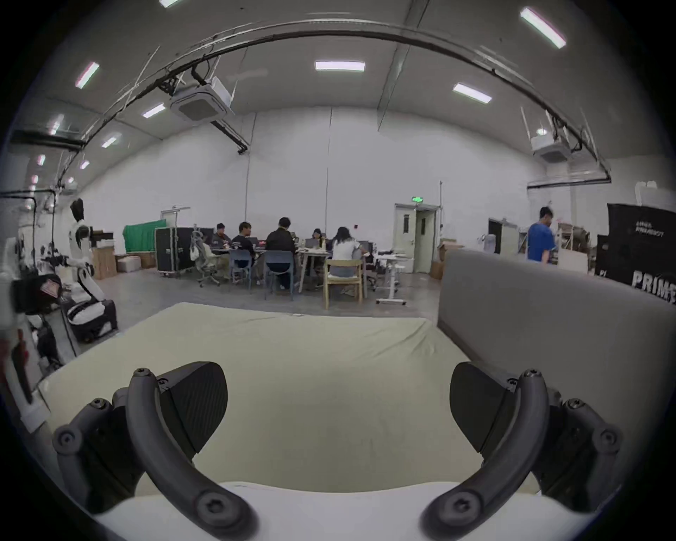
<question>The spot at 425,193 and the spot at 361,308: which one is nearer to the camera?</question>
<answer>The spot at 361,308</answer>
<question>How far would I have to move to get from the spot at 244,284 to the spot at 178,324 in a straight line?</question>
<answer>About 10.4 ft</answer>
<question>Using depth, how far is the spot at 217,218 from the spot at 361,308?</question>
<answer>About 18.7 ft</answer>
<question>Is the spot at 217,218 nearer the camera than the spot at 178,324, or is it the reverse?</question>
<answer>The spot at 178,324</answer>
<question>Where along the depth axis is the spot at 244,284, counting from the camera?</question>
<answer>About 13.2 ft</answer>
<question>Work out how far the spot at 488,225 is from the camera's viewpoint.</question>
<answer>About 19.1 ft</answer>
